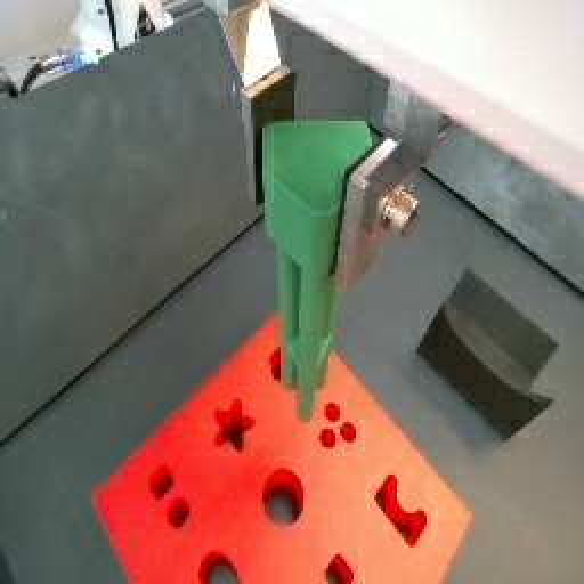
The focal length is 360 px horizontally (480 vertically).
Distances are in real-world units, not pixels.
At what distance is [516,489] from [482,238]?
0.276 meters

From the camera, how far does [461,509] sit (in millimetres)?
309

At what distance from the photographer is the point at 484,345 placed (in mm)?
443

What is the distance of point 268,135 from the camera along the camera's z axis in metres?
0.144

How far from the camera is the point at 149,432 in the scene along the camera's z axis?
36.9 centimetres

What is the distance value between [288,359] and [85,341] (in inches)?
10.62

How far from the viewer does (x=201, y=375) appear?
40.2 cm

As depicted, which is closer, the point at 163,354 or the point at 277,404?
the point at 277,404

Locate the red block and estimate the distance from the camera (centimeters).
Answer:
(274, 491), 34.7 centimeters

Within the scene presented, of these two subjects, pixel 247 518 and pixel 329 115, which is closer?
pixel 247 518

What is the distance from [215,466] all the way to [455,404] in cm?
27.4

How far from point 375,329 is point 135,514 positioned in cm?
30.0

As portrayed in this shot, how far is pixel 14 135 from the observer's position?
0.320m

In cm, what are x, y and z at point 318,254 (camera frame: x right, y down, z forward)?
(1.2, -1.1, 13.3)

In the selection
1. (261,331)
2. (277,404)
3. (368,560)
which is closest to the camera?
(368,560)

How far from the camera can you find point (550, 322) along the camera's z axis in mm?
471

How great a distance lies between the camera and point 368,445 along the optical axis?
328mm

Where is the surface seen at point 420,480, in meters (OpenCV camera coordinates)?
(0.121, 0.125, 0.318)
